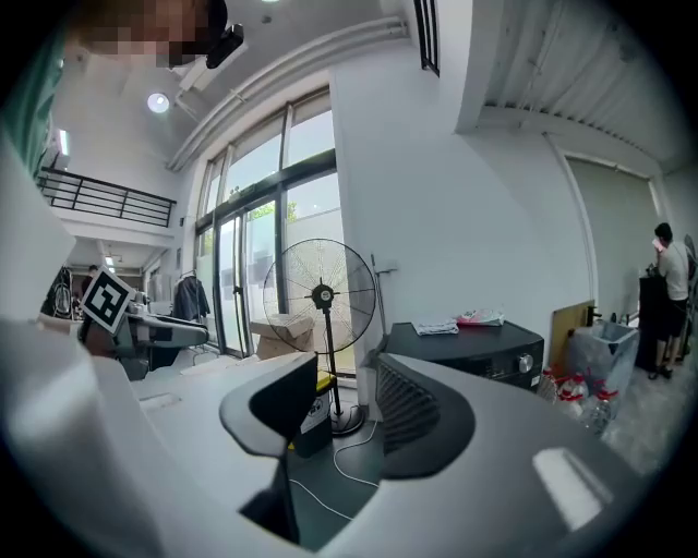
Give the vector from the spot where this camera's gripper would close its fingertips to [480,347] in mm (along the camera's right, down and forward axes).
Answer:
(489, 207, 357)

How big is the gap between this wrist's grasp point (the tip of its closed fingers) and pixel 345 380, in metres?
1.83

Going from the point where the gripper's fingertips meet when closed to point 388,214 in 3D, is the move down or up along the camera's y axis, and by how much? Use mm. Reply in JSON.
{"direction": "up", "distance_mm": 556}

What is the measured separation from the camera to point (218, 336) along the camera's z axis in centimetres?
240.5

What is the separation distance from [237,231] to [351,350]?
97.28 inches

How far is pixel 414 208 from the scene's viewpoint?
4.062ft

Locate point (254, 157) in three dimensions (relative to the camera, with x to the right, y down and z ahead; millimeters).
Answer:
(-1629, -2106, 2377)

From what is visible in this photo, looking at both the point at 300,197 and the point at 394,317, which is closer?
the point at 394,317

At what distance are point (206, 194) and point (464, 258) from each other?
4684 mm

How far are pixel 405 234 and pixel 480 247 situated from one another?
0.61m

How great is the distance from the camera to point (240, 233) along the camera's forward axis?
7.584 feet

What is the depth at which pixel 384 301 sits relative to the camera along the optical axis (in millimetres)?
1286

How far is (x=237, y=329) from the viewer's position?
231.3cm

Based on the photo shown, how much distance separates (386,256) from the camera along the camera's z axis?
129.6 centimetres

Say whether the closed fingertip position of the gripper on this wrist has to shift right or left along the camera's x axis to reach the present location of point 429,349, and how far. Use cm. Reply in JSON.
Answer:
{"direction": "right", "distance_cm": 32.5}

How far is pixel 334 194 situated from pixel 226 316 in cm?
259.4

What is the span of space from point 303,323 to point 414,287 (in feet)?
3.30

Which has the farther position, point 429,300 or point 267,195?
point 267,195

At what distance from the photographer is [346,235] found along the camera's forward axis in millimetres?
1406

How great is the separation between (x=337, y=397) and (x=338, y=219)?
178.4 cm

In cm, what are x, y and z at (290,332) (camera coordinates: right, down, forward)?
(-46.5, 49.9, 132.3)

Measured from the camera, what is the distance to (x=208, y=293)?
2584 mm

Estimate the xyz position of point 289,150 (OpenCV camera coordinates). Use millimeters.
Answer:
(-844, -1874, 2087)

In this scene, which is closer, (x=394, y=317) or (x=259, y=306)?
(x=394, y=317)

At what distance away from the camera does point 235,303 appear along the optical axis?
2.26 metres
